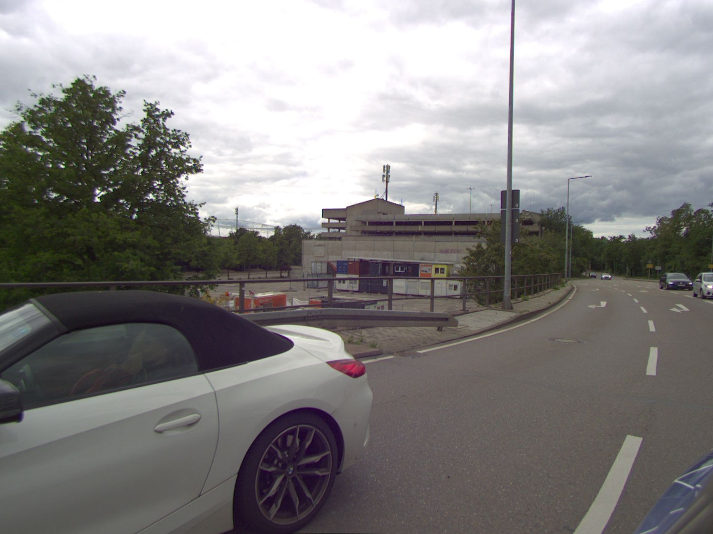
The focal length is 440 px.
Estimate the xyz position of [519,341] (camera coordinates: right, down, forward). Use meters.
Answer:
(3.27, 1.45, 9.10)

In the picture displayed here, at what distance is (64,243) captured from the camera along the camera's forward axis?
585 inches

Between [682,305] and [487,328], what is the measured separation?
41.9 ft

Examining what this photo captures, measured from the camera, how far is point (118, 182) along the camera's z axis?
15.7 metres

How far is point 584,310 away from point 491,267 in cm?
1868

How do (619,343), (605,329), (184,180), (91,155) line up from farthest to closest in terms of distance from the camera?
(184,180) → (91,155) → (605,329) → (619,343)

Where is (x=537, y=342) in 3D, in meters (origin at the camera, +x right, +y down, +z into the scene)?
(3.63, 1.46, 9.14)

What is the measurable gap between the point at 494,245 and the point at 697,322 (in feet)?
64.8

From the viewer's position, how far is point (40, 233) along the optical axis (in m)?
13.4

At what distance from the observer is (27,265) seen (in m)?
13.3

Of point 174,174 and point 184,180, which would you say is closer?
point 174,174

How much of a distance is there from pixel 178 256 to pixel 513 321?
11824 mm

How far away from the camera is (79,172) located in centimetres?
1567

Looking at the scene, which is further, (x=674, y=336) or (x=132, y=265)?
(x=132, y=265)

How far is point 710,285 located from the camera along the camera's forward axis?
82.3 ft

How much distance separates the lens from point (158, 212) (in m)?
17.7

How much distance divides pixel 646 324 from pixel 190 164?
1654 cm

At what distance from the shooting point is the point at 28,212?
13.2m

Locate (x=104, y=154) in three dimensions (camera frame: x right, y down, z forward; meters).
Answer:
(-9.50, -4.07, 16.14)

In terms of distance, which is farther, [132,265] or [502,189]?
[502,189]

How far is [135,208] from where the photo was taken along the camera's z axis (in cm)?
1806

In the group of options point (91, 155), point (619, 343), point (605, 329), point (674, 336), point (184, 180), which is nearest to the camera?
point (619, 343)

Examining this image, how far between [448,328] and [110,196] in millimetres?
13864
